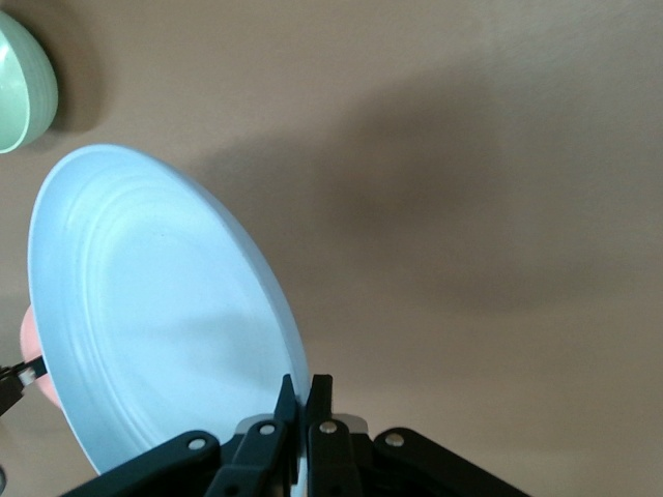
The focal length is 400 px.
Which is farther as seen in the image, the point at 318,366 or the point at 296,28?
the point at 318,366

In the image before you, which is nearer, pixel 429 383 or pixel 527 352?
pixel 527 352

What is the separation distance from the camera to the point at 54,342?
23.1cm

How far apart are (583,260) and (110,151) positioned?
32.8cm

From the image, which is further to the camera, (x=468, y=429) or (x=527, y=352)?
(x=468, y=429)

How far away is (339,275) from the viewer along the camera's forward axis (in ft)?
1.274

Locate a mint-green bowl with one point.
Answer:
(21, 84)

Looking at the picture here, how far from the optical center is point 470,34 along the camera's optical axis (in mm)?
278

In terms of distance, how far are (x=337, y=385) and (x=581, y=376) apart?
0.238 meters

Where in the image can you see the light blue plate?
(156, 322)

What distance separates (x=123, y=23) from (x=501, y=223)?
1.216ft

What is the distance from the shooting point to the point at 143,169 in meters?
0.171

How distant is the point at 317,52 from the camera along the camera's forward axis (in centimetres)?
31.3

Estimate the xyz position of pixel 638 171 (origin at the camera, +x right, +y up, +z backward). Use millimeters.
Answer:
(213, 55, -278)

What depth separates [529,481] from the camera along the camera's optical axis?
0.414m

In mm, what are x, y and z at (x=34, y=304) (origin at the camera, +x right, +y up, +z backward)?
(-168, -31, -223)

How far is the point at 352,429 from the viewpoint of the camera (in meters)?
0.126

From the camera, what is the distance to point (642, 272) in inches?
11.91
